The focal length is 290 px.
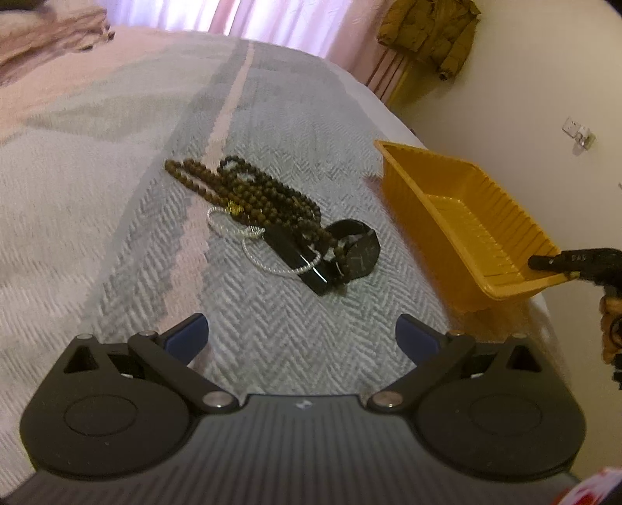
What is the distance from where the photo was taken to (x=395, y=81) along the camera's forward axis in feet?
5.553

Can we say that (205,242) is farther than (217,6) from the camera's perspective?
No

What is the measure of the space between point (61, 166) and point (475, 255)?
18.93 inches

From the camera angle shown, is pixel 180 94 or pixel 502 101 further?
pixel 502 101

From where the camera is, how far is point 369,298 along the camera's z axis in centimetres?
23.8

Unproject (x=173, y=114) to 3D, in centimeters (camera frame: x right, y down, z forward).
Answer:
(-18.5, -18.7, 35.1)

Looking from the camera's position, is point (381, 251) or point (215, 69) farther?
point (215, 69)

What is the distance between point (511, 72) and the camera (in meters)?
1.060

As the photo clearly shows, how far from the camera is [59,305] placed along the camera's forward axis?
124mm

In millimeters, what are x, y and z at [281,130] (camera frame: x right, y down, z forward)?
(-34, -178, 422)

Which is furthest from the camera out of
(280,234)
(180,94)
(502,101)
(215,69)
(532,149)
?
(502,101)

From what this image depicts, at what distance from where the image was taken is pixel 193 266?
0.193 m

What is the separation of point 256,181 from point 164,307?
0.170 meters

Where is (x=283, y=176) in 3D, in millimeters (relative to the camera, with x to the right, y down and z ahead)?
(-25, -85, 348)

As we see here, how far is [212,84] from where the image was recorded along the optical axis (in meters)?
0.483

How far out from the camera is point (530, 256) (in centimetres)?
29.3

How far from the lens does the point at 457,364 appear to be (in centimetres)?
7.2

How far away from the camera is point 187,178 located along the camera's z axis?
257 mm

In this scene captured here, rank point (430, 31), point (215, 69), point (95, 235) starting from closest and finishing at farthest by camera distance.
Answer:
point (95, 235)
point (215, 69)
point (430, 31)

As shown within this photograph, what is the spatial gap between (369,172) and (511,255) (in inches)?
9.59

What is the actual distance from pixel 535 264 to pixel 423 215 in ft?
0.564

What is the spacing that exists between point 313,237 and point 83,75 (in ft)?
1.807

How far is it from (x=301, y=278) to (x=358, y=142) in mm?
346
